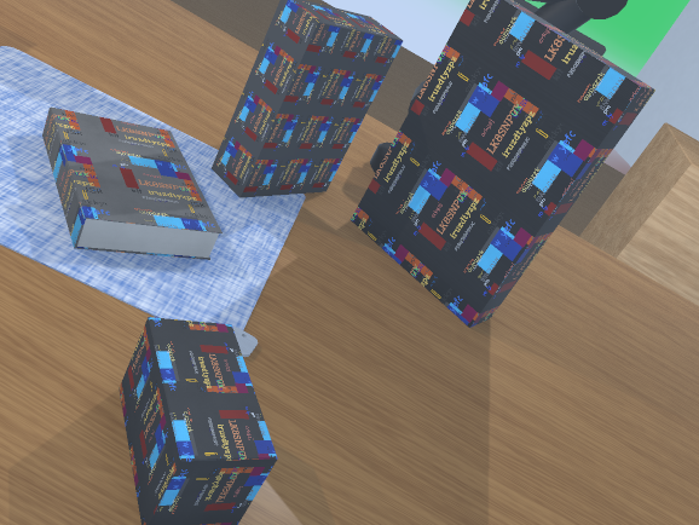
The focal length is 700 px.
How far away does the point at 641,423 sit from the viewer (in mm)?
801

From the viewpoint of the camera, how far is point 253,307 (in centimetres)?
64.3

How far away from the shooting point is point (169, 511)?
1.350 feet

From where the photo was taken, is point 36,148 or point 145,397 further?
point 36,148

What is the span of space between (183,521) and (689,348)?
34.75 inches

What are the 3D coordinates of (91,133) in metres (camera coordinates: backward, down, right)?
(-0.694, -0.128, -0.256)

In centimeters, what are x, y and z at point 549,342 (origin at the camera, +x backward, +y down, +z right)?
(-85.9, 9.9, 24.7)

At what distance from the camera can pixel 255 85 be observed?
75.7cm

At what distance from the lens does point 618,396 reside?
83.0 cm

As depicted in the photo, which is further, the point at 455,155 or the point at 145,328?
the point at 455,155

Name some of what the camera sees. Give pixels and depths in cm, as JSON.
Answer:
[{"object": "box", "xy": [192, 427], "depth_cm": 40.6}, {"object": "book", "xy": [127, 188], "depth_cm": 64.5}]

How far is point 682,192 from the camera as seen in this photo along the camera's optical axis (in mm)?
2122

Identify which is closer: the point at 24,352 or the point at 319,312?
the point at 24,352

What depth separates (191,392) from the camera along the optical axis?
0.428 meters

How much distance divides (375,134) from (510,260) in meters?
0.499

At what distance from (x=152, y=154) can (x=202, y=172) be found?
94mm

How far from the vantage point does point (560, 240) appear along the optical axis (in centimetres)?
118.4

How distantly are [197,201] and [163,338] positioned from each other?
0.254m
